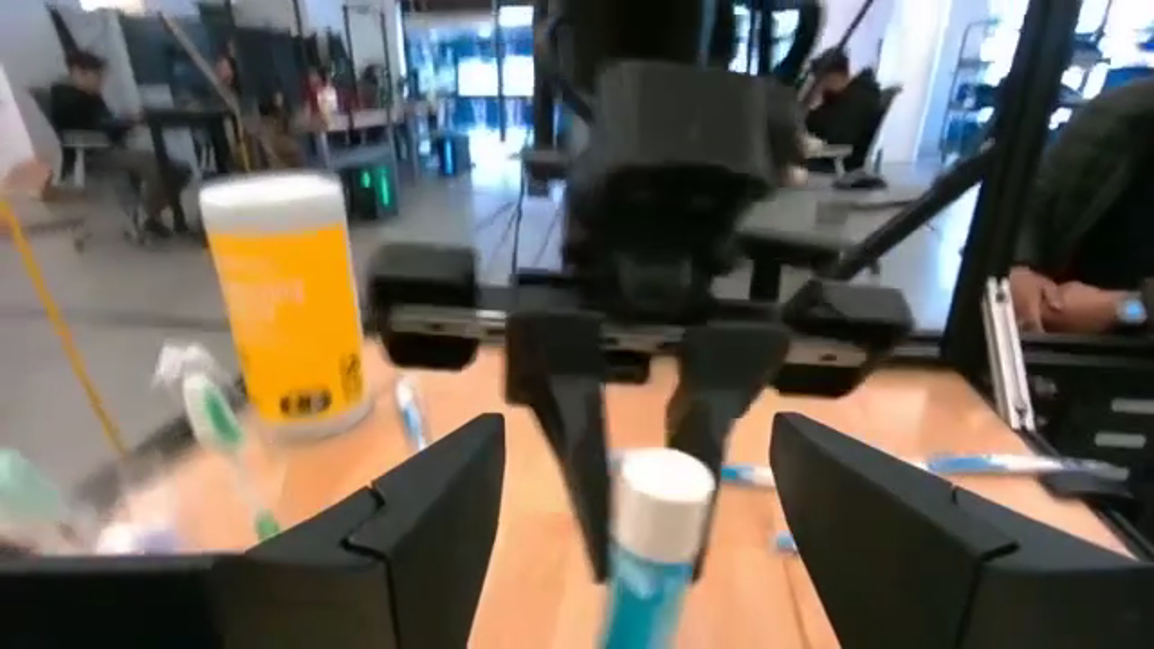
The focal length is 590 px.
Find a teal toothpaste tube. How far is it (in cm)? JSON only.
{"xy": [662, 496], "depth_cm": 13.6}
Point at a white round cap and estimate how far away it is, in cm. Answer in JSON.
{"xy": [282, 201], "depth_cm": 44.1}
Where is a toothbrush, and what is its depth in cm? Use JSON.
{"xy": [219, 431], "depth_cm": 21.8}
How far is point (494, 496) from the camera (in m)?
0.098
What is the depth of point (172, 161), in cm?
401.2
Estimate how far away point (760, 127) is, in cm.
16.1
